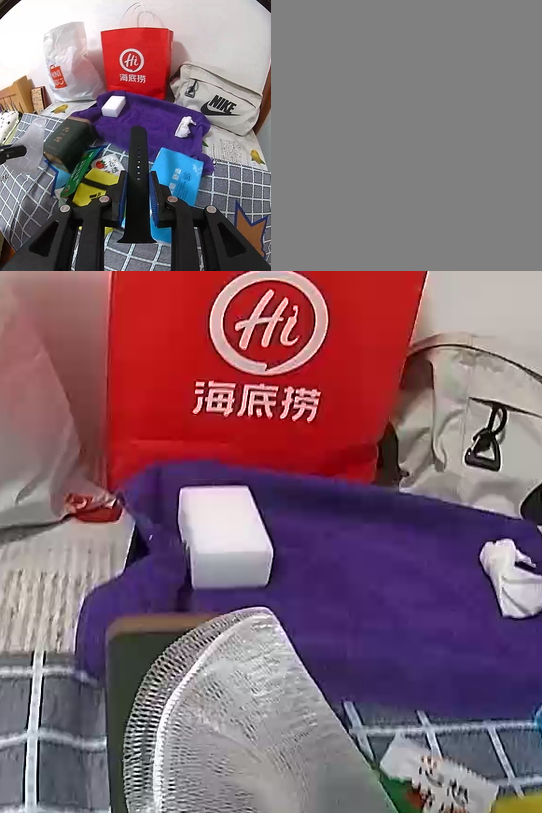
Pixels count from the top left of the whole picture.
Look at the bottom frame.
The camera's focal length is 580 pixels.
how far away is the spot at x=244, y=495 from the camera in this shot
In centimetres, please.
41.0
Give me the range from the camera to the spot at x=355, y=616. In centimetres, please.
36.8
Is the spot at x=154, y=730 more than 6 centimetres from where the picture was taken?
Yes.
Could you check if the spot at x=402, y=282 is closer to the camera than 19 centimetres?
No.
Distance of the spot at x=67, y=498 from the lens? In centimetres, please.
43.1
